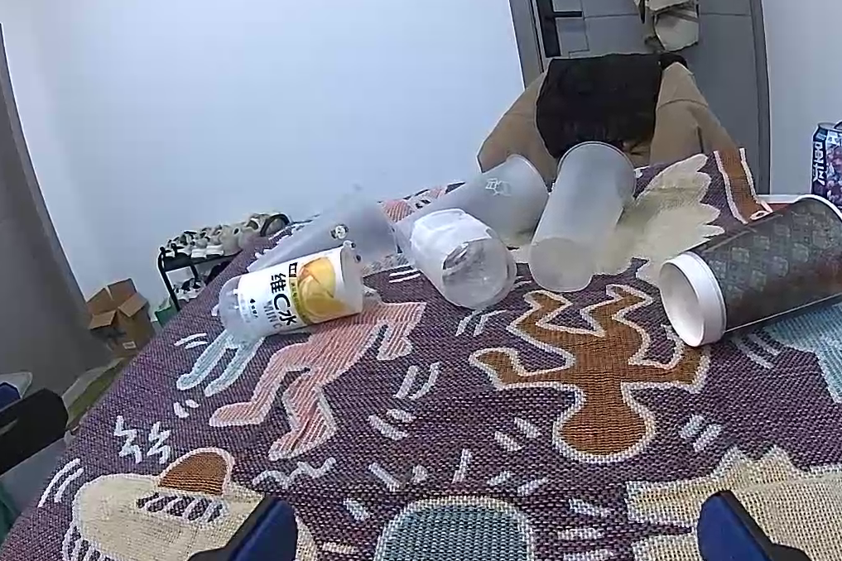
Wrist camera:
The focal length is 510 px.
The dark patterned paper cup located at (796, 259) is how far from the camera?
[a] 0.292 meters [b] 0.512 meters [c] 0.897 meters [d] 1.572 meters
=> a
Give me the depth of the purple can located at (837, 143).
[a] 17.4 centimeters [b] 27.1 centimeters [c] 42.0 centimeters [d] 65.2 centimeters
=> c
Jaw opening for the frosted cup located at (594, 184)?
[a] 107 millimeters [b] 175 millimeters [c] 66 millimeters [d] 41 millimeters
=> c
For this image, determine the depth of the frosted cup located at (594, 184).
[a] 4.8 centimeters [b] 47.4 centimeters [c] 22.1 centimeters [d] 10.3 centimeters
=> b
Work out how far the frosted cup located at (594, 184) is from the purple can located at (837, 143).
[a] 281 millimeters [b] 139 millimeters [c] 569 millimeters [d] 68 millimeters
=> a
